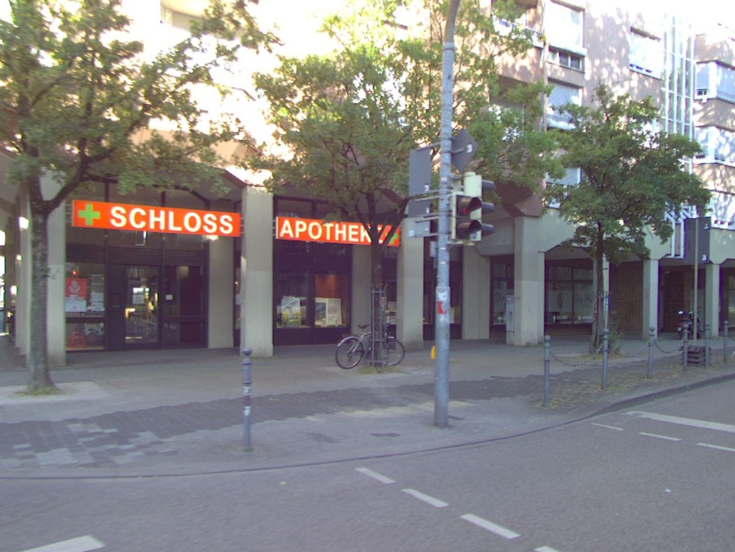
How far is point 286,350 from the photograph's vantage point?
1591 cm

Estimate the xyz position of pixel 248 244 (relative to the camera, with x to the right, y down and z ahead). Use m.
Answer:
(-2.97, -0.76, 14.56)

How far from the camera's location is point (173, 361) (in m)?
12.9

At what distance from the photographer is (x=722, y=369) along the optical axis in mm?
14012

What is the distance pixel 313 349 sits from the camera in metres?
16.4

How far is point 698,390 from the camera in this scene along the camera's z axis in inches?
445

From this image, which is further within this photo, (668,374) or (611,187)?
(611,187)

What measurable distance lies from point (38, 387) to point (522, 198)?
1570 cm

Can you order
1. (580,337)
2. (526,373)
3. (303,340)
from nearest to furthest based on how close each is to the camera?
(526,373)
(303,340)
(580,337)

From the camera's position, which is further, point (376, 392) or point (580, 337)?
point (580, 337)

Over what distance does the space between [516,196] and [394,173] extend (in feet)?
34.1

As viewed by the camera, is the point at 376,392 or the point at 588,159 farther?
the point at 588,159

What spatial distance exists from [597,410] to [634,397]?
1342 millimetres

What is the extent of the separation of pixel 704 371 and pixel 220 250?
12199 mm

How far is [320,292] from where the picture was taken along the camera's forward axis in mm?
19627

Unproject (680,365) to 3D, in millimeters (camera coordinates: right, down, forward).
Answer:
(7109, 1992, 14383)

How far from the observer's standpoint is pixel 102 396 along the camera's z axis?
28.1 ft

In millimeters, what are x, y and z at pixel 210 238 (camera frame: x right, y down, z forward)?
(-4542, -1032, 16802)

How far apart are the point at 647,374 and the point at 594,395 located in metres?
3.40

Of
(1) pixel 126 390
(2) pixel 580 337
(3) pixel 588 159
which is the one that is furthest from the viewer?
(2) pixel 580 337

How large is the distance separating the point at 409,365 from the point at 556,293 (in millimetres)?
13727

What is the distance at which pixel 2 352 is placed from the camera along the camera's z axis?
45.5 feet

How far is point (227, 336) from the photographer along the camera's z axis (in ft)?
55.7
